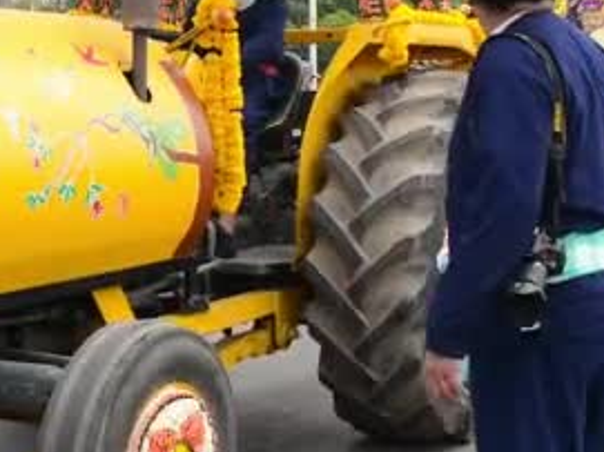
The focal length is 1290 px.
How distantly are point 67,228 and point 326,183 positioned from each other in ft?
5.11

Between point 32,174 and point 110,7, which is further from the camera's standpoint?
point 110,7

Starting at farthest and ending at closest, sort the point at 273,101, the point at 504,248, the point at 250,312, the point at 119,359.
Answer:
1. the point at 273,101
2. the point at 250,312
3. the point at 119,359
4. the point at 504,248

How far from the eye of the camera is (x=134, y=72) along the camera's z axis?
3921 millimetres

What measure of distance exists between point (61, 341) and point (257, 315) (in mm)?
921

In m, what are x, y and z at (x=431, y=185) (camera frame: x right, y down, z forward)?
(0.47, -0.15, 4.71)

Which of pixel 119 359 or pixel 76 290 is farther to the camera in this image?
pixel 76 290

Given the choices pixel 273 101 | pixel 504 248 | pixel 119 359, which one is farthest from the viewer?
pixel 273 101

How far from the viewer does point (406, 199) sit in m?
4.69

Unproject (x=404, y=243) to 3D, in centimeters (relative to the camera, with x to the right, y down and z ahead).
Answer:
(36, 6, 461)

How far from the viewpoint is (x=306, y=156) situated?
488 cm

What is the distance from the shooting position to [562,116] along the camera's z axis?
2761mm

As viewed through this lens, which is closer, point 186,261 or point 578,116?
point 578,116

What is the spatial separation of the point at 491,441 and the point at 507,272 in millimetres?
444

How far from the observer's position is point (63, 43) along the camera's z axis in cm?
376

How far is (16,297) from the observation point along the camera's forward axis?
140 inches

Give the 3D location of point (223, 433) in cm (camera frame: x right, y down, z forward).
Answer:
(-22, 58, 366)

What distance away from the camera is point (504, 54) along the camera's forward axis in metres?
2.73

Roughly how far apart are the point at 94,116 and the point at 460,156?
1276 millimetres

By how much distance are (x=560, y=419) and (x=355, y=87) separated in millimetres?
2506

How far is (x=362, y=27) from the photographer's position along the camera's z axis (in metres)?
4.91

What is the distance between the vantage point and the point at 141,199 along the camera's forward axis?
12.6 ft

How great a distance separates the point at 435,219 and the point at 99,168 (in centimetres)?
155
